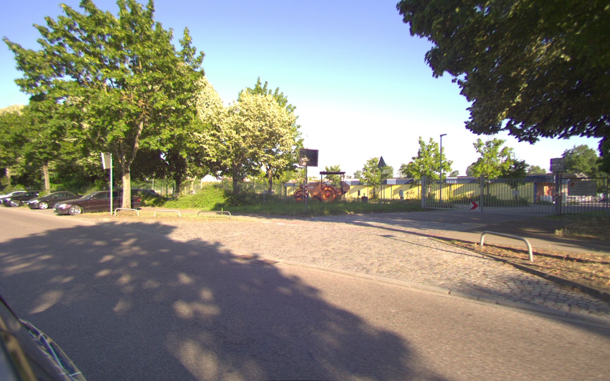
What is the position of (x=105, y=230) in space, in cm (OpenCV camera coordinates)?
(-848, 174, 1379)

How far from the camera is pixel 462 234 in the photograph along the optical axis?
9934mm

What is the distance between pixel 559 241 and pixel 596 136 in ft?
33.8

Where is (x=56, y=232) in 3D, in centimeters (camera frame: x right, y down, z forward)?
(-954, 165, 1238)

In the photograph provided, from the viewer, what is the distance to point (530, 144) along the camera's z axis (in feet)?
55.4

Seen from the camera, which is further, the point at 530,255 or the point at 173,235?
the point at 173,235

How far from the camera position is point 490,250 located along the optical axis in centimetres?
730

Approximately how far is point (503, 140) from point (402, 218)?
22.0 meters

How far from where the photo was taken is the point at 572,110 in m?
10.9

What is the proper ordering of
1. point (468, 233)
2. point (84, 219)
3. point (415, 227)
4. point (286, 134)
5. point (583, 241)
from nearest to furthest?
point (583, 241) → point (468, 233) → point (415, 227) → point (84, 219) → point (286, 134)

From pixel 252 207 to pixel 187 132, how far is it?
7017 millimetres

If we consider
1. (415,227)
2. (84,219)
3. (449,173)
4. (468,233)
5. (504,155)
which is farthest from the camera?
(449,173)

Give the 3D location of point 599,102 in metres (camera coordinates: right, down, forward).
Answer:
(9.99, -2.82, 10.58)

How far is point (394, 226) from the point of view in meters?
12.7

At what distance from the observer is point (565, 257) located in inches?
257

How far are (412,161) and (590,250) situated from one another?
37045mm

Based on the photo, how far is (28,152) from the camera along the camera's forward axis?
26.8 m

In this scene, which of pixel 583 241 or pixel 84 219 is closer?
pixel 583 241

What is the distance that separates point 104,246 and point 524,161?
132 feet

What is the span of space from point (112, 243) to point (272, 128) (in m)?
19.9

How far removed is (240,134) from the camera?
84.4 feet

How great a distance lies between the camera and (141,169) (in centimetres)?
3134

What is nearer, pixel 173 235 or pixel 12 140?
pixel 173 235
